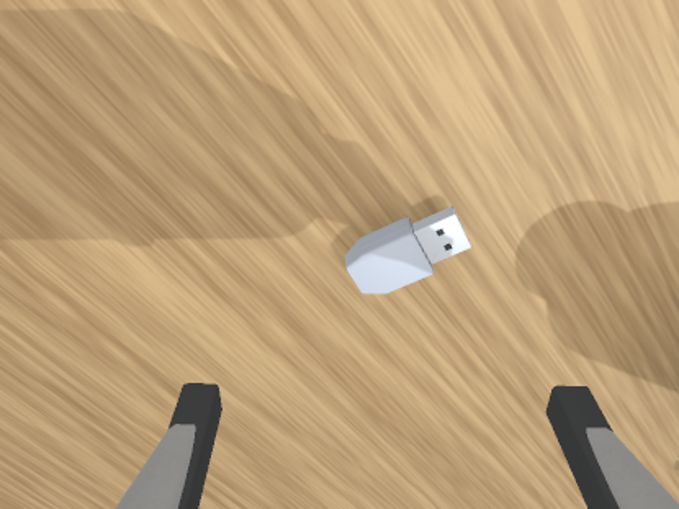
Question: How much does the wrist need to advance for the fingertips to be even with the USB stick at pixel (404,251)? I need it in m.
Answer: 0.037 m

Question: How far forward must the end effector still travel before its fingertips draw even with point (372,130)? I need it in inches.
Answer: 1.8 in

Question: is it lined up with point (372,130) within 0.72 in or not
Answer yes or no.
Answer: no

